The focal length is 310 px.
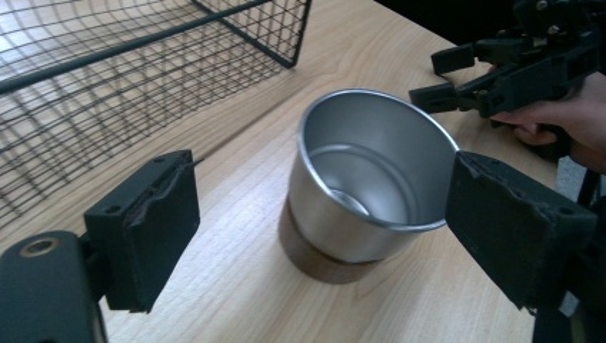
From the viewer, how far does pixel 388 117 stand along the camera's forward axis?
0.166 m

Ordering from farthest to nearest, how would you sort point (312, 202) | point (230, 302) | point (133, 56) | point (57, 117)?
point (133, 56) → point (57, 117) → point (230, 302) → point (312, 202)

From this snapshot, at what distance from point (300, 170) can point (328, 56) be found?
230mm

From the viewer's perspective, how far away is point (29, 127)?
0.198 metres

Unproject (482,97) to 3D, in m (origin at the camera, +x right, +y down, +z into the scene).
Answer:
(0.137, -0.055, 0.233)

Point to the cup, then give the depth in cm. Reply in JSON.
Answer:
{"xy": [372, 186], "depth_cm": 19.5}

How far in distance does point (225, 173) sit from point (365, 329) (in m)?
0.128

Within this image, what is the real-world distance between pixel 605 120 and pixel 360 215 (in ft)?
0.809

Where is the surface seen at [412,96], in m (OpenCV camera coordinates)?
(0.100, -0.067, 0.278)

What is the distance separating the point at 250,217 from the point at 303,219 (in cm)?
6.2

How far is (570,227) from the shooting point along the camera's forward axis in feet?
0.205

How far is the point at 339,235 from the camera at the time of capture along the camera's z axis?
12.8cm

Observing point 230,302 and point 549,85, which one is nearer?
point 230,302

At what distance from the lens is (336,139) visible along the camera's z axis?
0.179 metres

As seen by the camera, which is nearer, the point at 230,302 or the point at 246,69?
the point at 230,302

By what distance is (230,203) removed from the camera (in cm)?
19.8

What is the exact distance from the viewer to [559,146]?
27.7 cm

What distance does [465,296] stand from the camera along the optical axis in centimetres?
19.3
